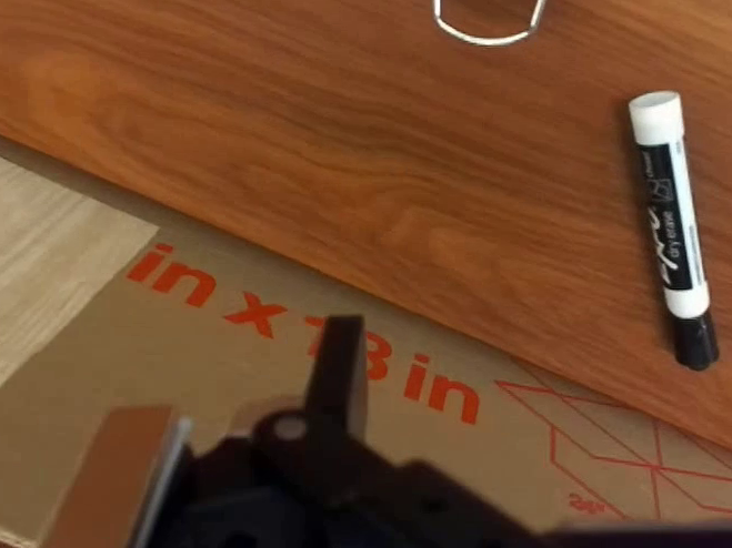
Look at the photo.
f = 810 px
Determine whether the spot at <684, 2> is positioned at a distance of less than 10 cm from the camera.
nope

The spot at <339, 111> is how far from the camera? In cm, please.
33.7

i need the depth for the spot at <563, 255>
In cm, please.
34.4

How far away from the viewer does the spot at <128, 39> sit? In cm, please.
34.4

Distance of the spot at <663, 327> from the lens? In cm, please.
34.9

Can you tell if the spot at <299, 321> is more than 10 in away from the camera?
yep

